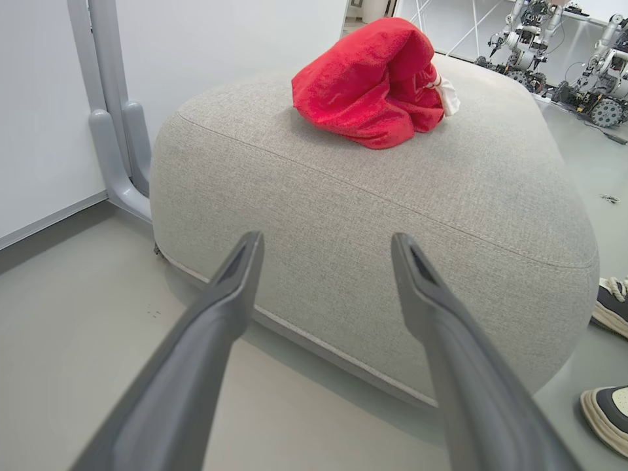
Okay, how far behind the point at (401, 190) does the point at (108, 264) sit in inches? Digits only. Answer: 11.1
Work out how far the point at (155, 112) is from the camera's viewpoint. Give it in inches. Digits only. Answer: 26.3
Roughly how far is the point at (370, 86) from the point at (420, 50) in the actual scene in inches? Digits only. Answer: 2.2
Estimate, in the real 3D scene, the distance from the point at (498, 234) to the point at (335, 268). Give it in inches. Digits only. Answer: 6.3
Give the 3D distance separating the point at (401, 190) and the point at (108, 264). Give it in inches. Digits only. Answer: 21.8
camera to the point at (370, 86) distance pls
Give it in inches. Digits only. Answer: 12.6
The point at (498, 234) — depth in inches? Digits only. Answer: 11.6
